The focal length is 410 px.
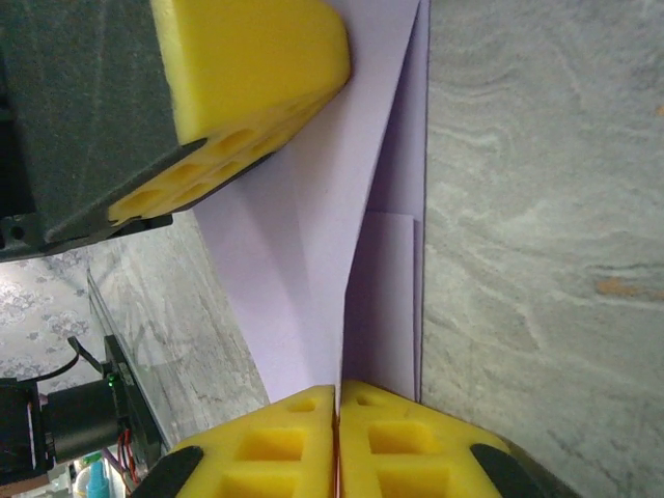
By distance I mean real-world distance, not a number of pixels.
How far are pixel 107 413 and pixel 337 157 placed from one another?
377 millimetres

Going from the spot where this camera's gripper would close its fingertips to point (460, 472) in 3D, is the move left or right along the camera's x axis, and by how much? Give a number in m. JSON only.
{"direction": "right", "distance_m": 0.017}

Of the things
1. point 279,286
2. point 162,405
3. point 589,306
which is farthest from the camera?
point 162,405

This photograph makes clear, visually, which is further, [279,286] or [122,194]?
[279,286]

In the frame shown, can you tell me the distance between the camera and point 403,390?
8.6 centimetres

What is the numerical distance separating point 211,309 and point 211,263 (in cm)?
2.2

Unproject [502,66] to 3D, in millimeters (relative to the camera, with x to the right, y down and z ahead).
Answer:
(26, -28, 62)

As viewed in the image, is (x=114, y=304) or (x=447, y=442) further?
(x=114, y=304)

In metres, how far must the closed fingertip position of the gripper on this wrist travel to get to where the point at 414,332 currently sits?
0.03

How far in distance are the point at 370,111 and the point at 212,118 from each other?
0.03 meters

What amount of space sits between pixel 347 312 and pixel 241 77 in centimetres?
5.7

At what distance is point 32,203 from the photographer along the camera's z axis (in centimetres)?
8.6

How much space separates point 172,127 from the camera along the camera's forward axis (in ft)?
0.22

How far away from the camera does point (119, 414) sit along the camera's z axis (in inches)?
14.30

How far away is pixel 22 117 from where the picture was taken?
2.83 inches

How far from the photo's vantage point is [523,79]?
5.9 centimetres

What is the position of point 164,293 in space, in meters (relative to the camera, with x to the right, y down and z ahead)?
(-0.104, 0.027, 0.248)

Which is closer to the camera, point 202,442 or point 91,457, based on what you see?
point 202,442

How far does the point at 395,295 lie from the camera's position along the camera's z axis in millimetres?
84

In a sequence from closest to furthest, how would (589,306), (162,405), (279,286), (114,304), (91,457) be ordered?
(589,306) < (279,286) < (162,405) < (114,304) < (91,457)

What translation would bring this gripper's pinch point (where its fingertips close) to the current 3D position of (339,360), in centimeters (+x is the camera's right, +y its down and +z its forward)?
(0.0, -1.0, 0.1)

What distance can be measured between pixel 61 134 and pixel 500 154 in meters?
0.07

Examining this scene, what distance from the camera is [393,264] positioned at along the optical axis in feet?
0.28

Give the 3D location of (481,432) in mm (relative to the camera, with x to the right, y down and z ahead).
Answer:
(25, 30, 67)

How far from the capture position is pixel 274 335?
131 millimetres

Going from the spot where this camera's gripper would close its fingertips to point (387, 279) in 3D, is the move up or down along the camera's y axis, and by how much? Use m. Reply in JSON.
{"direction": "up", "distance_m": 0.029}

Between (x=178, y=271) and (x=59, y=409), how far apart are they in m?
0.23
